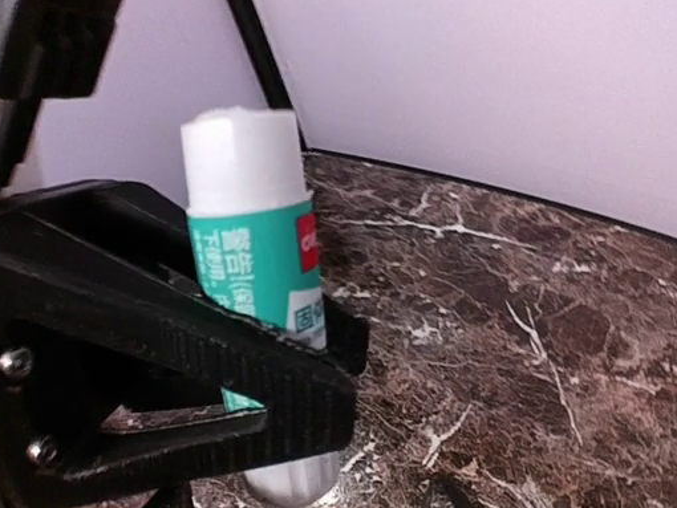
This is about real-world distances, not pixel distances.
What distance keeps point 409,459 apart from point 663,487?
0.222m

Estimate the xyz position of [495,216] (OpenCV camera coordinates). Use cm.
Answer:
(19.8, -4.7, 55.0)

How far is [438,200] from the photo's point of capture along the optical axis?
0.602 m

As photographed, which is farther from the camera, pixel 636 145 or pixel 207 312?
pixel 636 145

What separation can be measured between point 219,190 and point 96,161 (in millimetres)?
599

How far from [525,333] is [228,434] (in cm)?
39.9

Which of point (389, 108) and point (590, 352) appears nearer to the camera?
point (590, 352)

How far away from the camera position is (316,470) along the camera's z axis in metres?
0.092

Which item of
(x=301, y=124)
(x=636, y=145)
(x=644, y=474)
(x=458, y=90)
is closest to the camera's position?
(x=644, y=474)

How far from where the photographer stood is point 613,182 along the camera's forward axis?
0.486 metres

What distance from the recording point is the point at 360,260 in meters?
0.555

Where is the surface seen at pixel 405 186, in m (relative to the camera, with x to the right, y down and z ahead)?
(0.096, -0.097, 0.644)

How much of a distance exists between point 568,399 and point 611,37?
0.362m

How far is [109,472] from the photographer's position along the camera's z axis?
7.7 cm

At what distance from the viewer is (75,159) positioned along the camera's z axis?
0.543 meters

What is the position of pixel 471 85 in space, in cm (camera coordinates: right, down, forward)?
(17.2, -21.4, 53.8)

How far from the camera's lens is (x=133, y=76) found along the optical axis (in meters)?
0.576

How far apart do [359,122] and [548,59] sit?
33.5 cm

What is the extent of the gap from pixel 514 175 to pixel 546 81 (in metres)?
0.148

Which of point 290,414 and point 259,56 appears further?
point 259,56

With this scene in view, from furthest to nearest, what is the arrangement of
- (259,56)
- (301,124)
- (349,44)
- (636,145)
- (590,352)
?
(301,124) → (259,56) → (349,44) → (636,145) → (590,352)

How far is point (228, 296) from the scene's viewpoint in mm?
81

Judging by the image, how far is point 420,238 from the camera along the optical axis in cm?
55.8
